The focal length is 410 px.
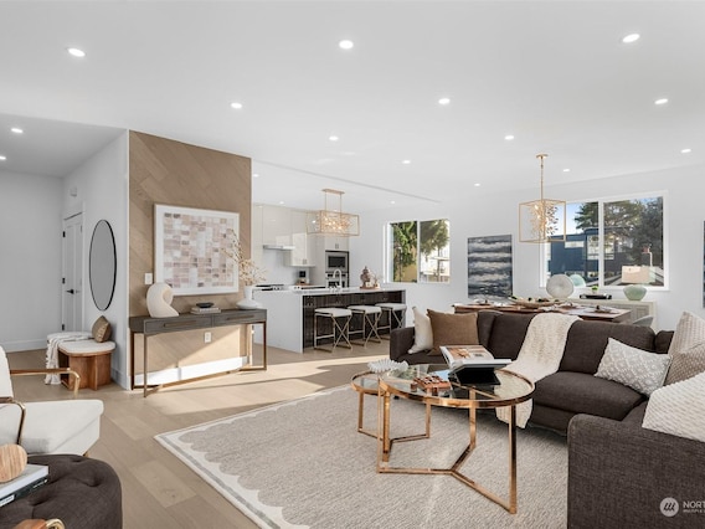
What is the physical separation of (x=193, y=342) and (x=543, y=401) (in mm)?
3756

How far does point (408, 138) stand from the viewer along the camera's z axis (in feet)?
15.4

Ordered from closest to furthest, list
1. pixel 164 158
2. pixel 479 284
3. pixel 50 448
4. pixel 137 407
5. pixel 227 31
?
pixel 50 448 → pixel 227 31 → pixel 137 407 → pixel 164 158 → pixel 479 284

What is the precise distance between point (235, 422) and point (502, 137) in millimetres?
3985

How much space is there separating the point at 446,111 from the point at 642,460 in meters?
3.18

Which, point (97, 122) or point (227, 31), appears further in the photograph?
point (97, 122)

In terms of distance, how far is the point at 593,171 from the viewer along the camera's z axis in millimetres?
6266

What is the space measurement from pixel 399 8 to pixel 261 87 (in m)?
1.47

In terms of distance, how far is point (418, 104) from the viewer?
147 inches

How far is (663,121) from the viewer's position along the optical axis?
13.5 ft

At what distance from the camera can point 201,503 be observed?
2.25 metres

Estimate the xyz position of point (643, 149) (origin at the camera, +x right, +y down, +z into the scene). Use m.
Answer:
(3.61, -1.42, 5.12)

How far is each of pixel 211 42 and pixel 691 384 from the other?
3.21 meters

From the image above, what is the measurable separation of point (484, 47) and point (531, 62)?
46 centimetres

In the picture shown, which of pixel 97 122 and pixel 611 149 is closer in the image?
pixel 97 122

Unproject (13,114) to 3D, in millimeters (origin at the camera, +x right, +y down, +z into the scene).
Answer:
(-3241, -1428, 3984)

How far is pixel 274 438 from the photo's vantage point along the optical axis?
120 inches

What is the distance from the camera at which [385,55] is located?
286 cm

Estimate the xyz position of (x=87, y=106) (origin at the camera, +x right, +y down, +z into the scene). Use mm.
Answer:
(-2403, -1435, 3779)

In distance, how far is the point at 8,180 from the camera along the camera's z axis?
624 cm

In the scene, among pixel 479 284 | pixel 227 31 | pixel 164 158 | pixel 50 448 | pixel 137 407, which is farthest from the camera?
pixel 479 284

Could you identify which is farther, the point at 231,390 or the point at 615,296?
the point at 615,296

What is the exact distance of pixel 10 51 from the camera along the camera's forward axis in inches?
112
